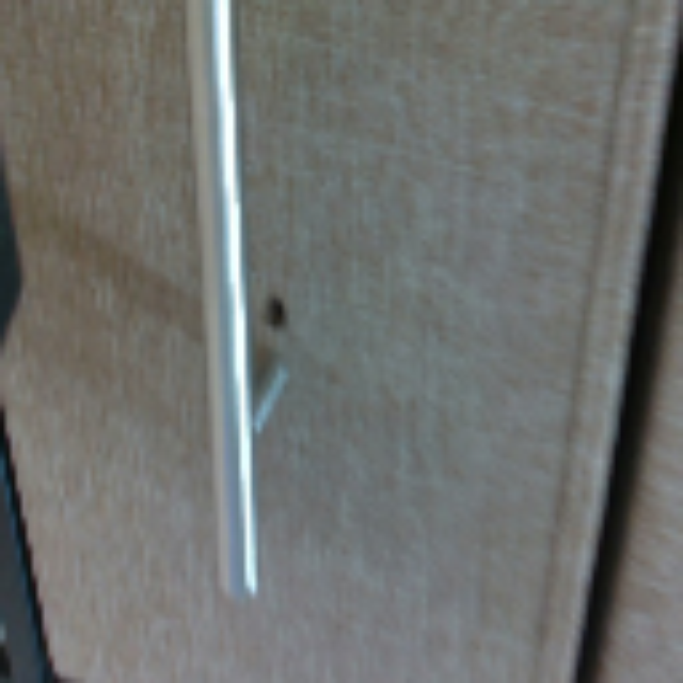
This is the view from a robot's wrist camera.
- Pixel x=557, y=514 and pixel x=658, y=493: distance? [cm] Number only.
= 2.6
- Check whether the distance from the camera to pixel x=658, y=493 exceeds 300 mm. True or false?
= False.
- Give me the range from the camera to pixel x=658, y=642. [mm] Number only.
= 189
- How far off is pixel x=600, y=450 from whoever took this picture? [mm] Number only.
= 172
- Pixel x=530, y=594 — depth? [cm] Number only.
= 19.0
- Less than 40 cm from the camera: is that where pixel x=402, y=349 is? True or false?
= True.
